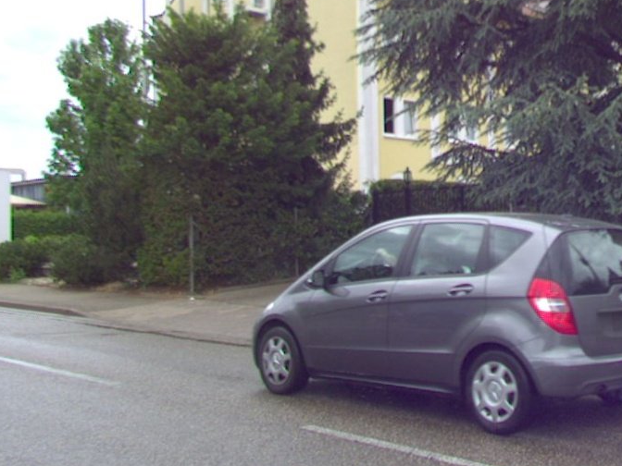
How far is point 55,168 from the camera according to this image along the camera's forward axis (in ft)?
160

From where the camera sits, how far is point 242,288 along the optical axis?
65.3ft

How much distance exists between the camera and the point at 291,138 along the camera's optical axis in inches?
851

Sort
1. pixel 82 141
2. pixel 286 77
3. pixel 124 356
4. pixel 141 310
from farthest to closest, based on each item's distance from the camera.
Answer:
pixel 82 141 → pixel 286 77 → pixel 141 310 → pixel 124 356

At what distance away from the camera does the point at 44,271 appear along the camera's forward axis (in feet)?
90.8

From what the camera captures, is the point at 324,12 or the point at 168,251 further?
the point at 324,12

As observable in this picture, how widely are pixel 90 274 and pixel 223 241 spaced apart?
4303 mm

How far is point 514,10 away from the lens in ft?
41.7

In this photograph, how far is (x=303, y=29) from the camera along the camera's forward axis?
22.6m

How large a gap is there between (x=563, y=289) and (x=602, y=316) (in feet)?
1.28

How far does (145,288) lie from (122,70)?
31.2 m

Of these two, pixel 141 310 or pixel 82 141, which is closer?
pixel 141 310

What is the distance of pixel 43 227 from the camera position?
46.4 meters

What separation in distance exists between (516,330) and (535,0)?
6.58 metres

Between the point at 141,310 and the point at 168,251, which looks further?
the point at 168,251

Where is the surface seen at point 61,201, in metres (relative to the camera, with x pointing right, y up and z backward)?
(-11.87, 1.61, -48.93)

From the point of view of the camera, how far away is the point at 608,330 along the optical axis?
18.9 ft

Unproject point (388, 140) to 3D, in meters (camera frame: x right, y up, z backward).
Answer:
(2.96, 3.43, -35.07)

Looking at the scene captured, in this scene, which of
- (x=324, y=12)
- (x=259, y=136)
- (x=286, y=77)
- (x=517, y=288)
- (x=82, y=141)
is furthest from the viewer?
(x=82, y=141)

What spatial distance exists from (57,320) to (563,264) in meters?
13.2

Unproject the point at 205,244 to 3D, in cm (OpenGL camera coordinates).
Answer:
(-201, -21, -1939)

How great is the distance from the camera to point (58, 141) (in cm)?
4892

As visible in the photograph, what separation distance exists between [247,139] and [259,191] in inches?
45.6
